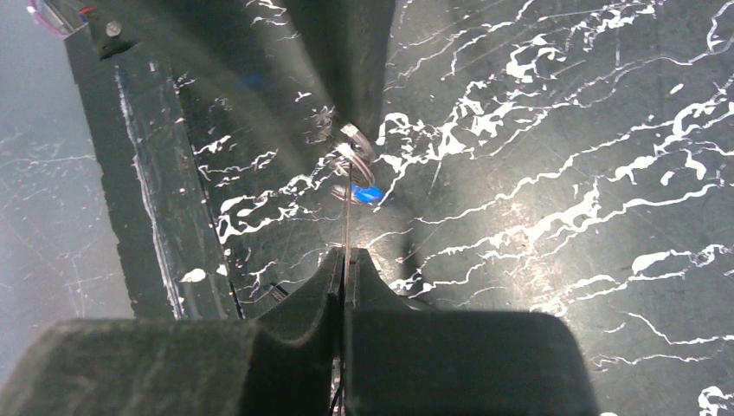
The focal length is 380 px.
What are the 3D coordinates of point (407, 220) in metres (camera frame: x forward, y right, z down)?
(0.328, 0.035, 0.008)

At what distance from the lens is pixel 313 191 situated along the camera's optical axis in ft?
1.159

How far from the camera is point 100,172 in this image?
42.2cm

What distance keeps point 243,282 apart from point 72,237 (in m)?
0.229

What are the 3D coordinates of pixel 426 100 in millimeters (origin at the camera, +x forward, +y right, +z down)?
(333, 52, -98)

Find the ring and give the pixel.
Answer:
(355, 152)

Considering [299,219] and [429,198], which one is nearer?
[429,198]

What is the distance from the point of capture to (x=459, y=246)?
31.5cm

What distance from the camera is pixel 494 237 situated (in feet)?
1.012

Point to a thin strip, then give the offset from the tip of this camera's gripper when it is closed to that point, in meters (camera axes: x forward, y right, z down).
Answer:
[345, 221], offset (0.191, -0.012, -0.009)

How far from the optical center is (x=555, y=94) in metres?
0.306

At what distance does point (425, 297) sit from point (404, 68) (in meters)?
0.205

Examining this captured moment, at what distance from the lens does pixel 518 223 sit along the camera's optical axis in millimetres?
305

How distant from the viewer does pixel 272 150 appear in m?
0.368

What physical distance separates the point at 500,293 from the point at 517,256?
0.033 metres

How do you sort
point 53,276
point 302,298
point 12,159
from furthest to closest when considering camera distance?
point 12,159 > point 53,276 > point 302,298

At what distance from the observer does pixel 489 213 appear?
311 millimetres

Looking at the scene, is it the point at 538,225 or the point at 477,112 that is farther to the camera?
the point at 477,112

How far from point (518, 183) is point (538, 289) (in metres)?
0.087
